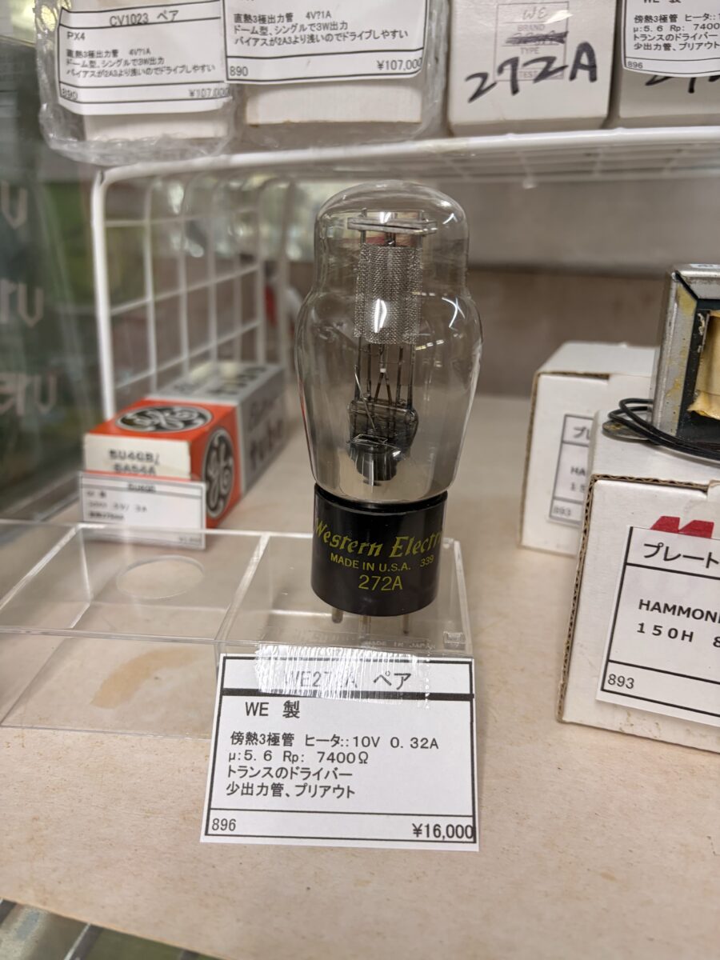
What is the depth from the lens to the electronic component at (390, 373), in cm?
18.1
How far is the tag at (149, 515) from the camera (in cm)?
27.7
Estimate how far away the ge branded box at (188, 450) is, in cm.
33.1
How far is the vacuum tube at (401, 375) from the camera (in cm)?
18.1
